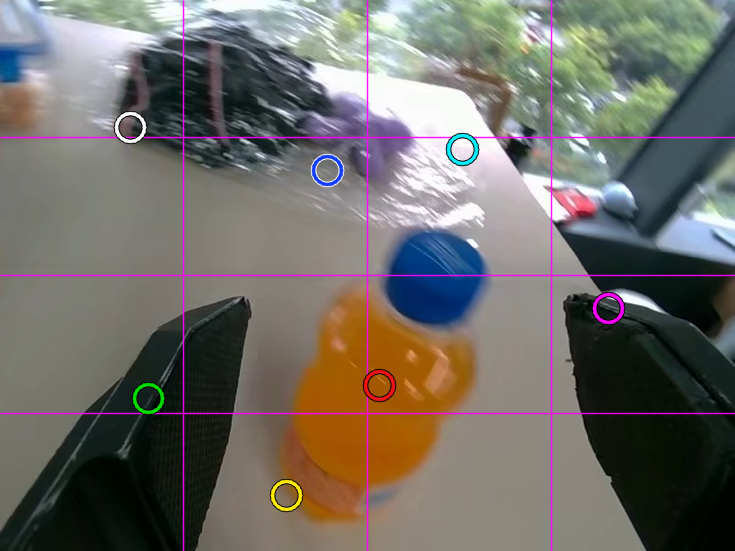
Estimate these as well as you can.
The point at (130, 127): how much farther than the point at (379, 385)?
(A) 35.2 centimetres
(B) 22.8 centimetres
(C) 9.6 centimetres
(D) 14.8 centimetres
B
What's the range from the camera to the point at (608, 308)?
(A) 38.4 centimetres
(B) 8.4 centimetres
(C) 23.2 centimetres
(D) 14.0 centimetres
B
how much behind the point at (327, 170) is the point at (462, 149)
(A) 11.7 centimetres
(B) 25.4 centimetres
A
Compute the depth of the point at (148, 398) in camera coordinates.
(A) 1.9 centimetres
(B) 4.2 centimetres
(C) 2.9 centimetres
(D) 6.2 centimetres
D
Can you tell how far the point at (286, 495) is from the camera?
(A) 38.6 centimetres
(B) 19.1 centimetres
B
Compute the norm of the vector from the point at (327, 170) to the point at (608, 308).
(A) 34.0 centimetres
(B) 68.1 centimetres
A
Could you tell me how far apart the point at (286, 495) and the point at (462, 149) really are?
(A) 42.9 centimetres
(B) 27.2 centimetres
A
